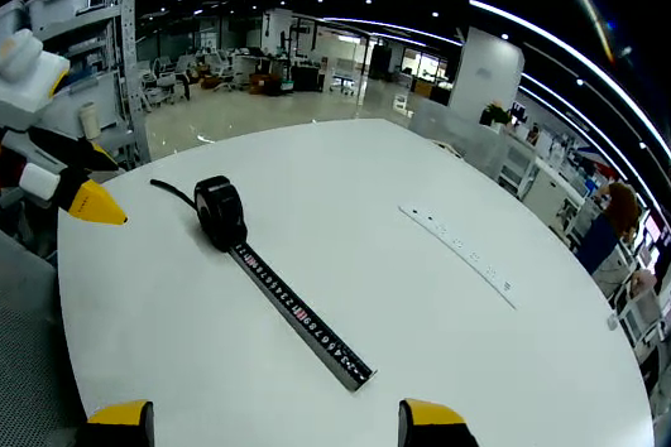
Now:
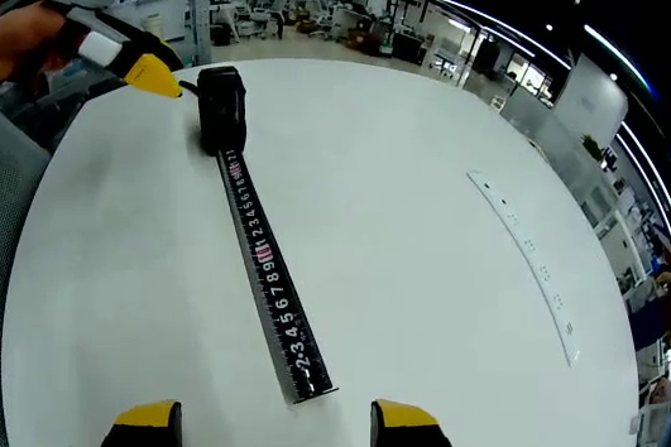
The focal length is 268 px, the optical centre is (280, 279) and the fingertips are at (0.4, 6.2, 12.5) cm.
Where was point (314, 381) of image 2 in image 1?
[362, 373]
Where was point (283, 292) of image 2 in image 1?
[323, 332]
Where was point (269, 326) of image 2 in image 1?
[324, 353]
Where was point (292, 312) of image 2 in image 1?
[333, 342]
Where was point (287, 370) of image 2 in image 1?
[345, 373]
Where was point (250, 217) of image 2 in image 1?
[280, 293]
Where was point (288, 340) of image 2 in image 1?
[338, 357]
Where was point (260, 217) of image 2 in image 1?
[288, 291]
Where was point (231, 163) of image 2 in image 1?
[244, 255]
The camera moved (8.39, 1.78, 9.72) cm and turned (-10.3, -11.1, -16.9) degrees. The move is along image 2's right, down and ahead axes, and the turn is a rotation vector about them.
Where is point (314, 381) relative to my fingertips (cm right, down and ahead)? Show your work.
In image 1: (362, 373)
Lens distortion: small
Corrected for the turn = (362, 373) rotated by (10.3, 11.1, 16.9) degrees = (391, 354)
Shift in x = 391 - 314 = 77 px
Pixels from centre = 391 - 280 = 111 px
Depth = (focal length * move right - pixels from centre * move ahead) / shift = (268 * 8.39 - 111 * 9.72) / 77 = (2248.52 - 1078.92) / 77 = 1169.6 / 77 = 15.2 cm
Right of the camera: about 2.1 cm
Down from the camera: about 6.2 cm
From the fingertips = (right, down, depth) - fingertips = (2.1, 6.2, 15.2) - (0.4, 6.2, 12.5) = (1.7, 0.0, 2.7) cm
Would closing now pinch that exact spot? no
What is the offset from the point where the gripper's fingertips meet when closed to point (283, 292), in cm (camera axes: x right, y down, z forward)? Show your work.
In image 1: (323, 332)
Lens distortion: small
Corrected for the turn = (323, 332) rotated by (10.3, 11.1, 16.9) degrees = (365, 303)
Shift in x = 365 - 283 = 82 px
Pixels from centre = 365 - 280 = 85 px
Depth = (focal length * move right - pixels from centre * move ahead) / shift = (268 * 8.39 - 85 * 9.72) / 82 = (2248.52 - 826.2) / 82 = 1422.32 / 82 = 17.3 cm
Right of the camera = (x - centre x) * depth / focal length = (283 - 280) * 17.3 / 268 = 0.2 cm
Down from the camera = (y - centre y) * depth / focal length = (292 - 279) * 17.3 / 268 = 0.8 cm
From the fingertips = (right, down, depth) - fingertips = (0.2, 0.8, 17.3) - (0.4, 6.2, 12.5) = (-0.2, -5.4, 4.8) cm
Would closing now pinch that exact spot? no
